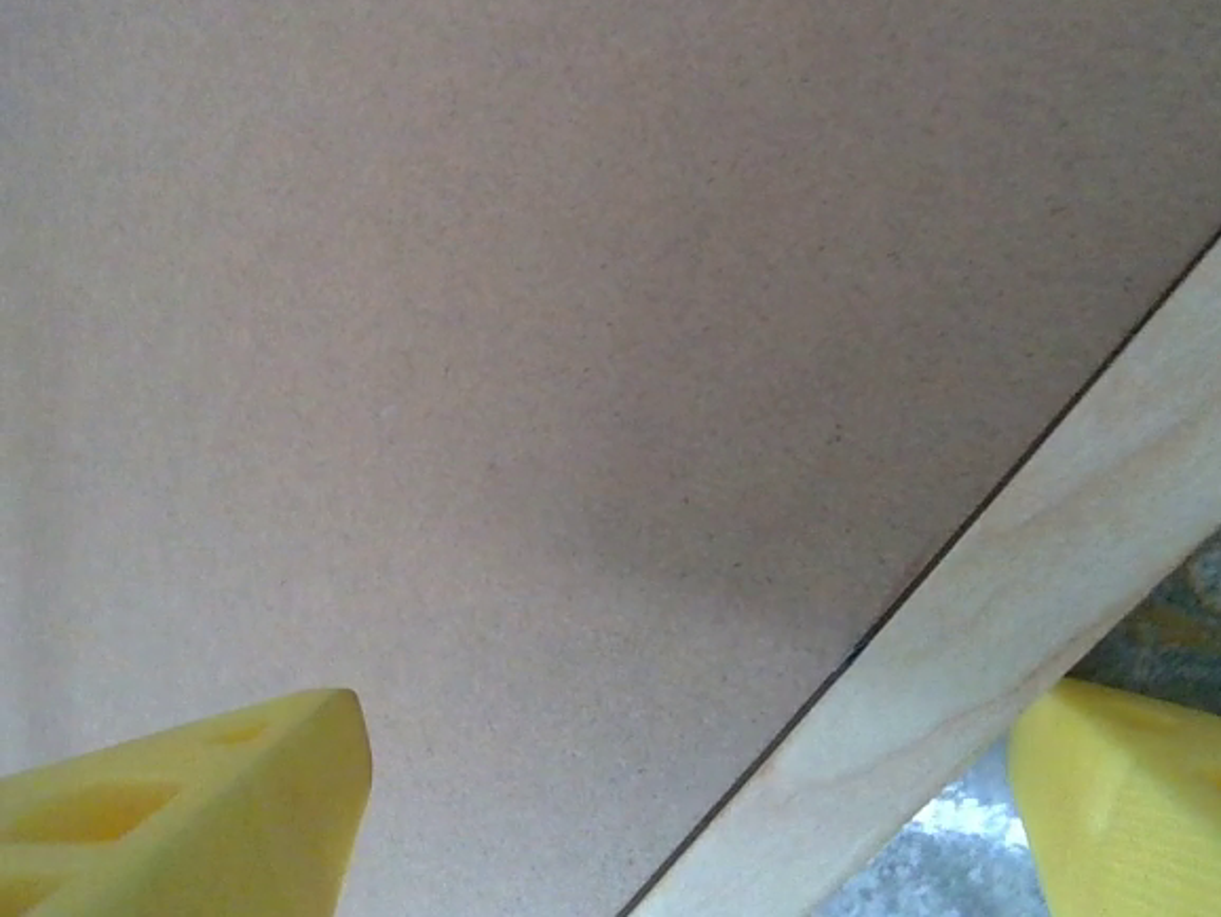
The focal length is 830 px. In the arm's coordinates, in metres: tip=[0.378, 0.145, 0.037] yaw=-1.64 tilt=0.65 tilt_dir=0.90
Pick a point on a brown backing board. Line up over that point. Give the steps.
Brown backing board: at (533, 309)
Going straight down, the gripper lands at: (768, 660)
Gap right in the image ≈ -0.038 m
Gap up in the image ≈ 0.048 m
Image right, in the arm's axes = (cos(yaw), sin(yaw)) = (cos(-1.64), sin(-1.64)) = (-0.069, -0.998)
Image up, in the arm's axes = (-sin(yaw), cos(yaw)) = (0.998, -0.069)
Move = gap right * image right + gap up * image up = -0.038 * (-0.069, -0.998) + 0.048 * (0.998, -0.069) = (0.051, 0.035) m
New position = tip + move = (0.378, 0.145) + (0.051, 0.035) = (0.429, 0.180) m
Distance to move = sqrt(0.051^2 + 0.035^2) = 0.062 m
Lined up before moving (within 0.02 m)? 0.062 >= 0.02, so no
